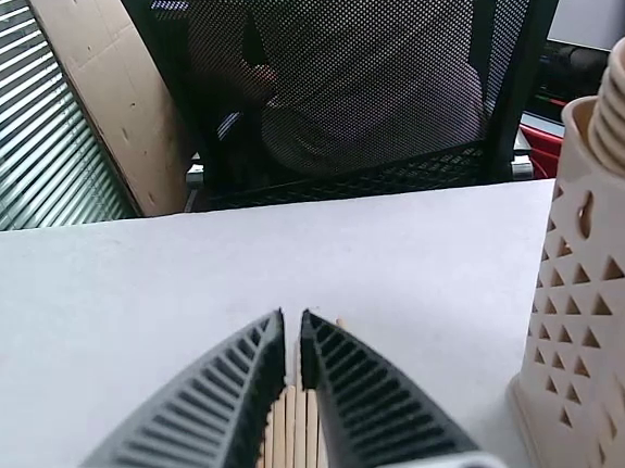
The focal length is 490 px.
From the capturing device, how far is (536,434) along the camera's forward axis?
24.1 centimetres

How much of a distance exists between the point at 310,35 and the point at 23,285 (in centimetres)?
35.4

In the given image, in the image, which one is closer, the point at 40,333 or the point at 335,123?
the point at 40,333

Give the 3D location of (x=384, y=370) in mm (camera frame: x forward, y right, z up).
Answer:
(108, 15, -30)

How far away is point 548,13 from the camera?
497 mm

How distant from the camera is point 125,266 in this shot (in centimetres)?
37.4

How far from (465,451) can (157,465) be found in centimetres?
5.3

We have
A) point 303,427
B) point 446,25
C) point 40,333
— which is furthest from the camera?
point 446,25

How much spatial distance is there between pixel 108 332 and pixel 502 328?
24.9 centimetres

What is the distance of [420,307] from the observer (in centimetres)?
31.7

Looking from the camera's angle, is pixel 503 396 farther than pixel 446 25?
No

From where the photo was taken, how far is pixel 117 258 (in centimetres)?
38.2

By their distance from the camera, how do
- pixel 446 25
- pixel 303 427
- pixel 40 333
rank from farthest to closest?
1. pixel 446 25
2. pixel 40 333
3. pixel 303 427

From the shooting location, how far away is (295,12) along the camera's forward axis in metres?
0.491

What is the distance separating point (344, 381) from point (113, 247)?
13.14 inches

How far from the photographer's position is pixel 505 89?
56.3cm

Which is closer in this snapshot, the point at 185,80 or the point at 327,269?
the point at 327,269

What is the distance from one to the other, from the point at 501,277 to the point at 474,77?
307 millimetres

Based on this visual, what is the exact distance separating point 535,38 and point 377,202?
0.271 m

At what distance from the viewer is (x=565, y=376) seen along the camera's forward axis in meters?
0.201

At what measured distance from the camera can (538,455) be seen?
23.9 cm

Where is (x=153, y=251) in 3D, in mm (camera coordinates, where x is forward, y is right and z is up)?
(384, -124, -14)

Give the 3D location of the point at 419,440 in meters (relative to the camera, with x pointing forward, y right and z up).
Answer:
(0.089, 0.019, -0.037)
